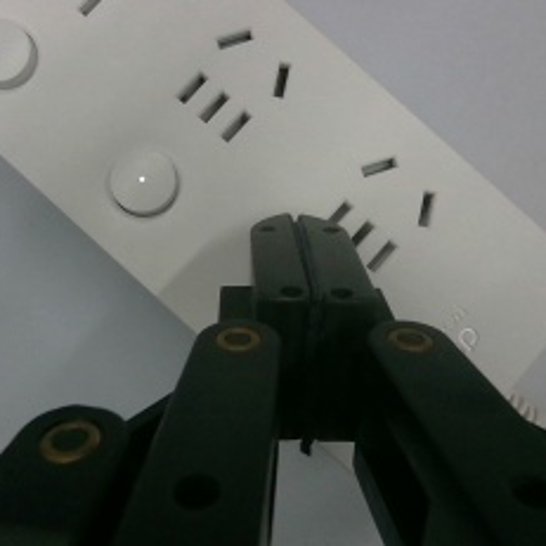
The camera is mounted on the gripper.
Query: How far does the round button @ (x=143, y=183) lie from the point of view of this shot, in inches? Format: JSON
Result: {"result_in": 4.3}
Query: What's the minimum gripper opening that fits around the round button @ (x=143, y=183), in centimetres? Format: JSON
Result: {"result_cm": 1.4}
